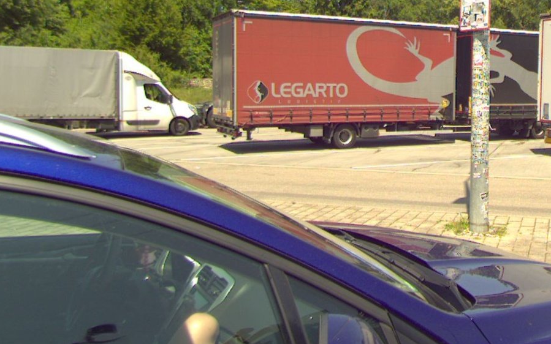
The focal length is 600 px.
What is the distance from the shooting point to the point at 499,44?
20497mm

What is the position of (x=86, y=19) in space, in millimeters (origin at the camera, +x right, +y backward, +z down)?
(-12637, -44285, -10200)

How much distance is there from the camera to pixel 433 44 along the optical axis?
64.6ft

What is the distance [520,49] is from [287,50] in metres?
9.14

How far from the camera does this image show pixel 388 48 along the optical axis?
19.2m

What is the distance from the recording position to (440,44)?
64.9 feet

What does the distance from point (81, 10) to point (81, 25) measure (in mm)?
5835

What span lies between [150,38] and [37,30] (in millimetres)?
6790

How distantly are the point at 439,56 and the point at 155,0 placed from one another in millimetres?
23928

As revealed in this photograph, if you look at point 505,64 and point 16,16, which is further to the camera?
point 16,16

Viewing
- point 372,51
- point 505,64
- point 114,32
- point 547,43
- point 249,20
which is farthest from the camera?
point 114,32

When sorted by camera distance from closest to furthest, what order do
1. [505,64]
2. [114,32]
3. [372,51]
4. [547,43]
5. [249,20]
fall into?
[547,43] < [249,20] < [372,51] < [505,64] < [114,32]

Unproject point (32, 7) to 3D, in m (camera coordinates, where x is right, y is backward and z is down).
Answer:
(-15.52, -42.76, -10.48)

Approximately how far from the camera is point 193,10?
141 ft

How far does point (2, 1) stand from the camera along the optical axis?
129 feet

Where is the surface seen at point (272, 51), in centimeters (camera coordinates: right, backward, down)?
(-6, -1797, -341)

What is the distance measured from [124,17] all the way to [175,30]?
13.1 feet

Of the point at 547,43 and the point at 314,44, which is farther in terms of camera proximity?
the point at 314,44

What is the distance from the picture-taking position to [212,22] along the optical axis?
19202mm

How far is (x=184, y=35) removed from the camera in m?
39.8

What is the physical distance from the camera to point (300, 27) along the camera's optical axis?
18.2 metres

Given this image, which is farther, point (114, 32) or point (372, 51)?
point (114, 32)

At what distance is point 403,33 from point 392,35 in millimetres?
426
